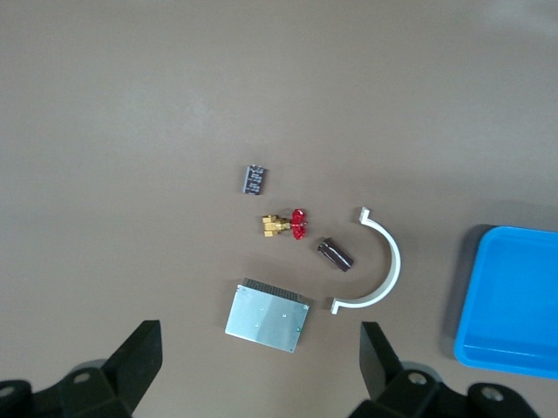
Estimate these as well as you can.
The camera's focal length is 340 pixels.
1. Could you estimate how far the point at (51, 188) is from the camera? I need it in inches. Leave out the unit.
24.0
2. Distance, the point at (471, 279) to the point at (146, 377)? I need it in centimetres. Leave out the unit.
58.6
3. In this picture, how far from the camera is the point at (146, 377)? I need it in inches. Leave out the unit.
5.3
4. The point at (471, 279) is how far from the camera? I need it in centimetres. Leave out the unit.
57.8
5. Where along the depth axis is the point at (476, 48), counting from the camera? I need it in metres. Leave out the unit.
0.536
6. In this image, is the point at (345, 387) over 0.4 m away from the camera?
yes
